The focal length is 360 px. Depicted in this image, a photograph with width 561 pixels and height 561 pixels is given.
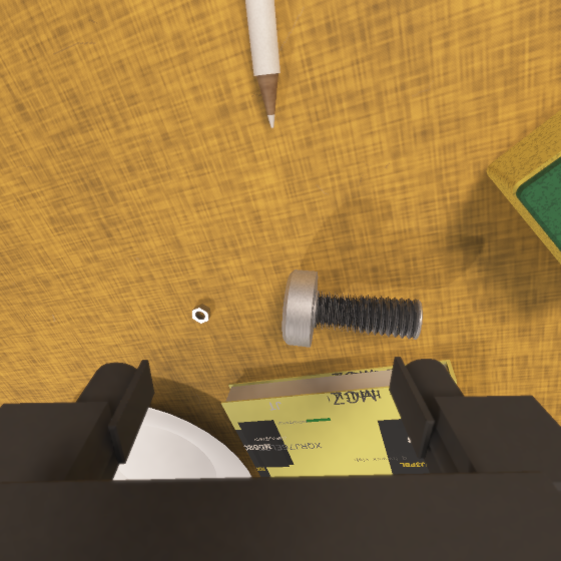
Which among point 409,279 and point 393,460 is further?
point 393,460

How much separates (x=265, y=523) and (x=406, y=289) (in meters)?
0.16

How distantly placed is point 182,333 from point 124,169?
0.10 meters

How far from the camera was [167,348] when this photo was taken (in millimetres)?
240

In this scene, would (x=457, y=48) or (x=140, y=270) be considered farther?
(x=140, y=270)

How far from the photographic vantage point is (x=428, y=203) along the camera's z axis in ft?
0.54

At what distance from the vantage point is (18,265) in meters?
0.23

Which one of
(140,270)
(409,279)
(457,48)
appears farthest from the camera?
(140,270)

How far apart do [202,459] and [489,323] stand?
0.23 meters

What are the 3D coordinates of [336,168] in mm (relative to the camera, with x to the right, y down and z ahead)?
(25, -51, 163)

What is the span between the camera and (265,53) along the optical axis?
0.14 metres

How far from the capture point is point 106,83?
16.3 centimetres

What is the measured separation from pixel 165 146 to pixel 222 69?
45mm

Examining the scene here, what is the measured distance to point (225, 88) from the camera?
6.09 inches

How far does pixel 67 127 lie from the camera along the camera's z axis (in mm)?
176

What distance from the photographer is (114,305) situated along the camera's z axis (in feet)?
0.75

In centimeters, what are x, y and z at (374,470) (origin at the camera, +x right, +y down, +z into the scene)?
(6.2, 12.6, 23.8)
